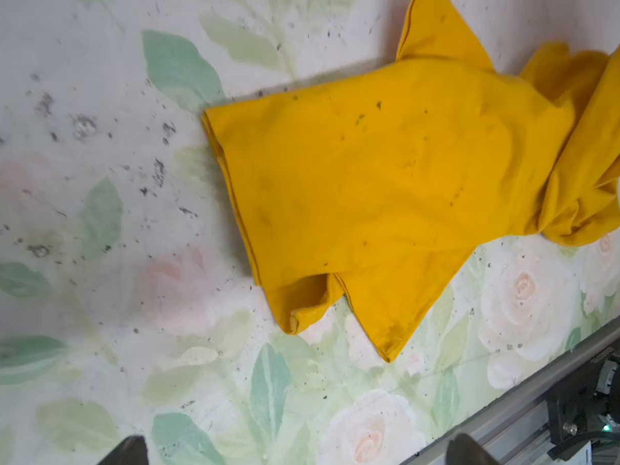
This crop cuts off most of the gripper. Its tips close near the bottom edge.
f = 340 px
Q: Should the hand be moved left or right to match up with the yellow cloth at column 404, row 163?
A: right
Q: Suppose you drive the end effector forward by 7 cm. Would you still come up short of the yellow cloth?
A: yep
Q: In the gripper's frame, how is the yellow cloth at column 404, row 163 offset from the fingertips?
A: right 7.1 cm, then up 4.1 cm, then forward 16.4 cm
